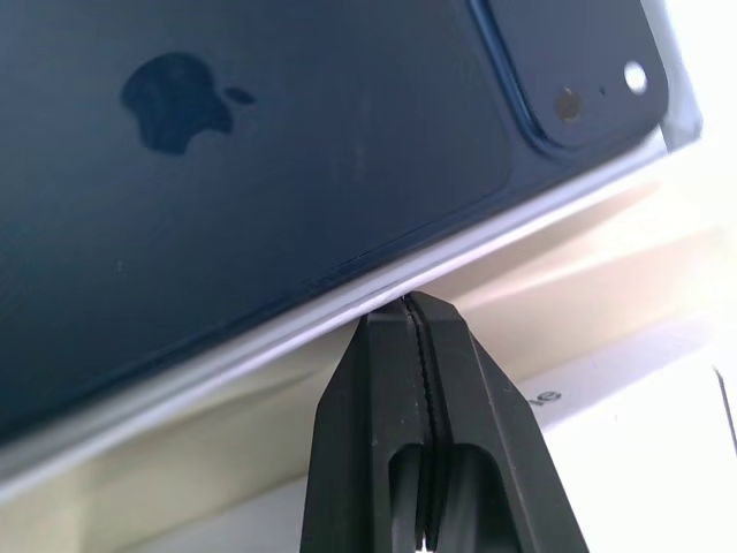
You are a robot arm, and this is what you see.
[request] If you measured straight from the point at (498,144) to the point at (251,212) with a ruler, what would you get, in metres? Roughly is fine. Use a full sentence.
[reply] The direct distance between the point at (498,144) and the point at (251,212) works out to 0.05 m.
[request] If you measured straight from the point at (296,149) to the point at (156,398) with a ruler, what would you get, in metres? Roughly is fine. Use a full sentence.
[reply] The direct distance between the point at (296,149) and the point at (156,398) works out to 0.05 m.
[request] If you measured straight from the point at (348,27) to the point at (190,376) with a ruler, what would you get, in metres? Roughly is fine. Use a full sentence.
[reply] The direct distance between the point at (348,27) and the point at (190,376) works out to 0.06 m.
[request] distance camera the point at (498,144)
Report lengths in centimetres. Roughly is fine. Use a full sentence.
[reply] The point at (498,144) sits 8 cm from the camera.
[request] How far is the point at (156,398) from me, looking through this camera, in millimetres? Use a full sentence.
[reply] The distance from the camera to the point at (156,398) is 71 mm.
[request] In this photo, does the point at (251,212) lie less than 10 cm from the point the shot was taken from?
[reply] yep
